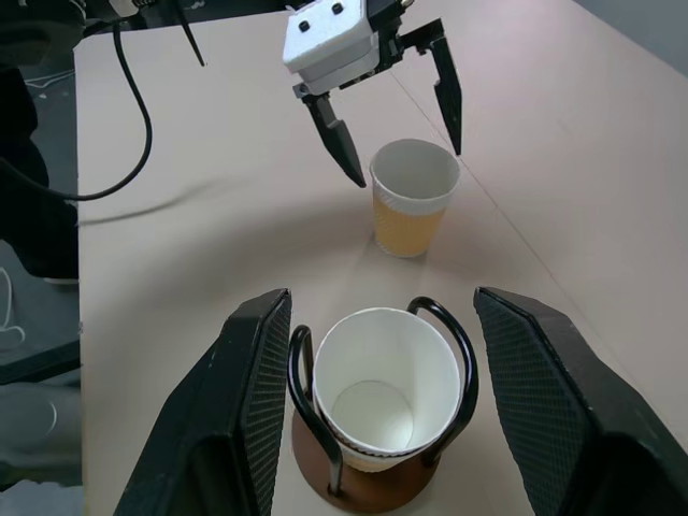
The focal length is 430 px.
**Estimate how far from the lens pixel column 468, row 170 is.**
about 453 mm

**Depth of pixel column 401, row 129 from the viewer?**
about 489 mm

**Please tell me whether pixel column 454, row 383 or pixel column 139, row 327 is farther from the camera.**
pixel column 139, row 327

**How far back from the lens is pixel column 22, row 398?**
about 384 mm

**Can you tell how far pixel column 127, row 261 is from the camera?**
about 373 mm

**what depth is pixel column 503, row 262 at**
about 387 mm

